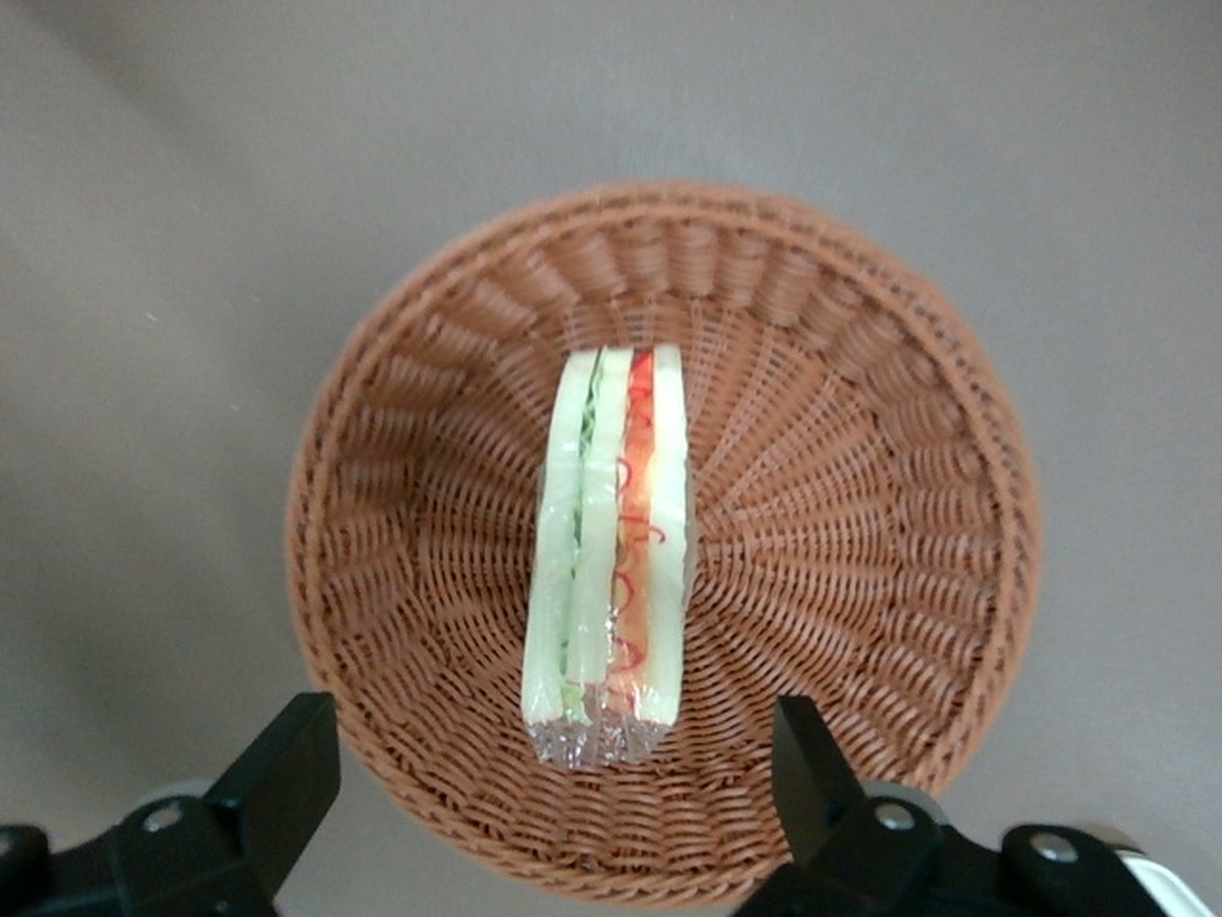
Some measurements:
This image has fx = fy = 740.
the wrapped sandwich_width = 2.1 inches.
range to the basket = 12.6 inches.
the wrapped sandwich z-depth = 9.4 inches.
